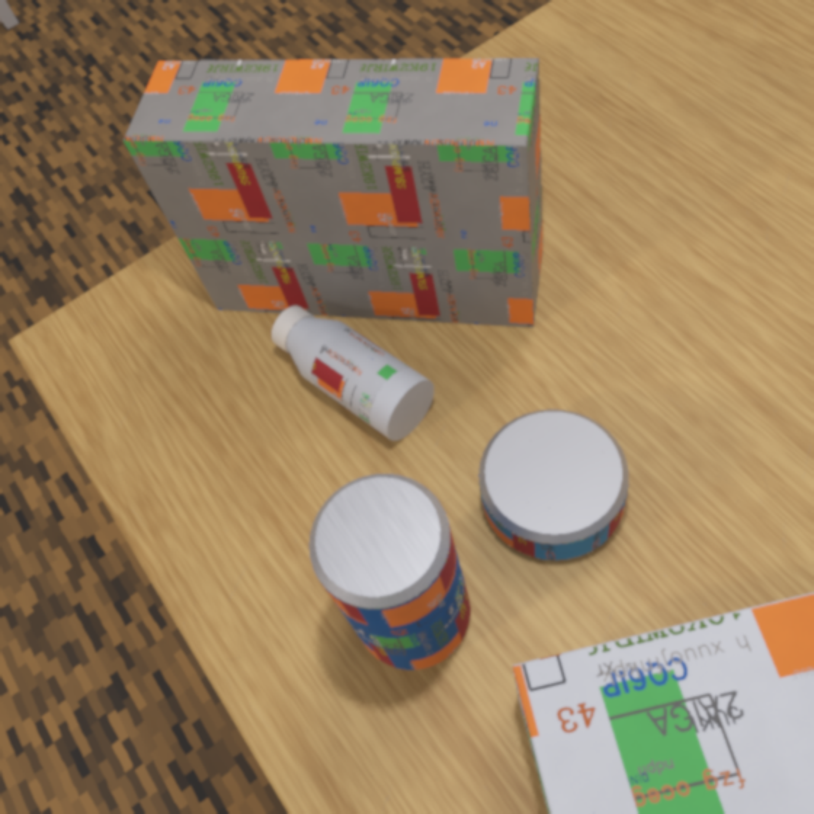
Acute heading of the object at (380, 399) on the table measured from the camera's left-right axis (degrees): 41
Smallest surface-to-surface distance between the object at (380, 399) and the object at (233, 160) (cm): 1.2
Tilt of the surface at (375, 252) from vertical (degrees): 0
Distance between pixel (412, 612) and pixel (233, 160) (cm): 27.3
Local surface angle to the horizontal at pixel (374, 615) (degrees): 90
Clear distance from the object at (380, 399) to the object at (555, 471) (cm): 5.5
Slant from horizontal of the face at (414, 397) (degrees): 90
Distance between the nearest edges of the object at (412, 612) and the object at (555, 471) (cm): 3.3
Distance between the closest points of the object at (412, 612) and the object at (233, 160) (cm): 17.0
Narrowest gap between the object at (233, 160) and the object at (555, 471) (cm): 8.1
